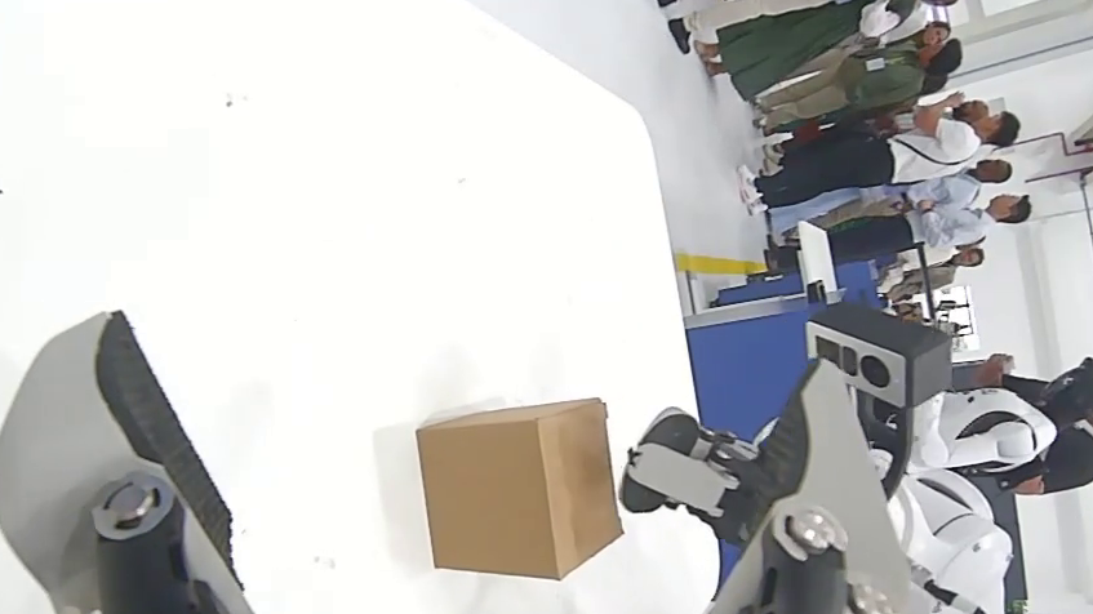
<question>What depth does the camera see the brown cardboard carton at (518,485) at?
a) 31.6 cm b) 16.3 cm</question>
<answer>a) 31.6 cm</answer>
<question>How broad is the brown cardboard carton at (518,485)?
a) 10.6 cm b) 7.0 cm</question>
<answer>a) 10.6 cm</answer>
